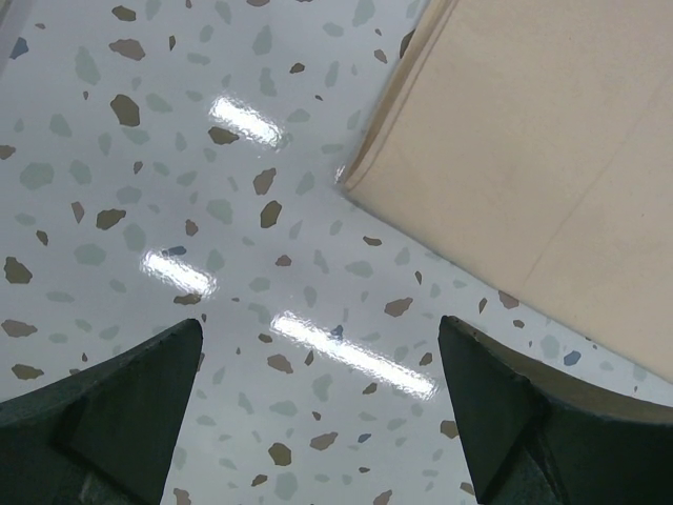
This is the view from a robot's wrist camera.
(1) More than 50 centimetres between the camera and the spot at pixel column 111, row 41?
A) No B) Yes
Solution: A
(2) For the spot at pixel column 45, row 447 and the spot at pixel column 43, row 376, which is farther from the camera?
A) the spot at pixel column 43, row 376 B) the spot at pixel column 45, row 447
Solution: A
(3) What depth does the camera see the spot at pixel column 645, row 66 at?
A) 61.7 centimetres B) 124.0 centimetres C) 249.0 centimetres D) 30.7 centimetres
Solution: D
